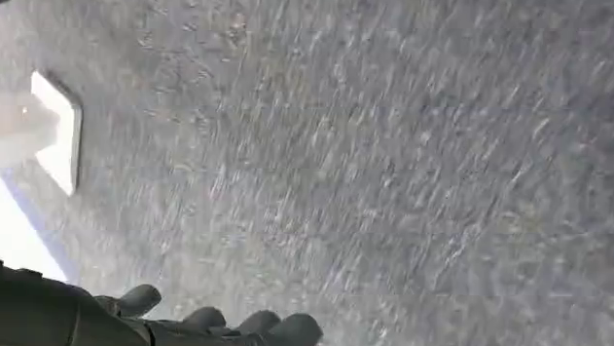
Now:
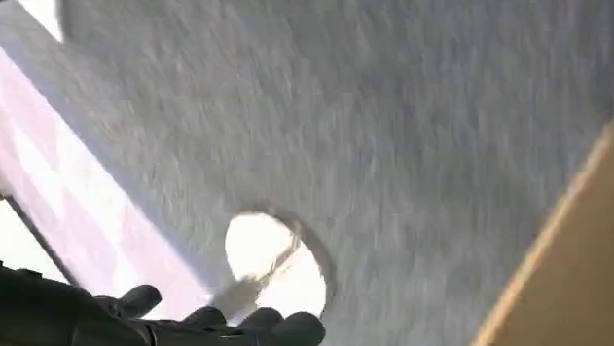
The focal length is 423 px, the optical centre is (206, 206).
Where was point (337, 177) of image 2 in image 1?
out of view
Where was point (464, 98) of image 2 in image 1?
[470, 276]
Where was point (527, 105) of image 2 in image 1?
[537, 287]
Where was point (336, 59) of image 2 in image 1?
[336, 230]
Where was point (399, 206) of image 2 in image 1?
out of view
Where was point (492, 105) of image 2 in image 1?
[500, 285]
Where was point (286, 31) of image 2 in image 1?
[287, 202]
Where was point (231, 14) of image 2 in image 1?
[235, 183]
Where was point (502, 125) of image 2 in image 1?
[514, 306]
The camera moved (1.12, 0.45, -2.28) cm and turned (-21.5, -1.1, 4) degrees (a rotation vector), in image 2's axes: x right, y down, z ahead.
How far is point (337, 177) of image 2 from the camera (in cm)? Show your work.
In image 1: out of view, so can't triangulate
Depth ~ 79.7 cm
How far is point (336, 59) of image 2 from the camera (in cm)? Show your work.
In image 1: (336, 230)
Lens distortion: small
With the camera's turn undone = (336, 230) rotated by (21.5, 1.1, -4) degrees = (348, 56)
Parallax in x = 348 - 336 = 12 px
Pixels from centre = 348 - 206 = 142 px
Depth = (focal length * move right - pixels from centre * move ahead) / parallax = (423 * 1.12 - 142 * (-2.28)) / 12 = (473.76 - (-323.76)) / 12 = 797.52 / 12 = 66.5 cm
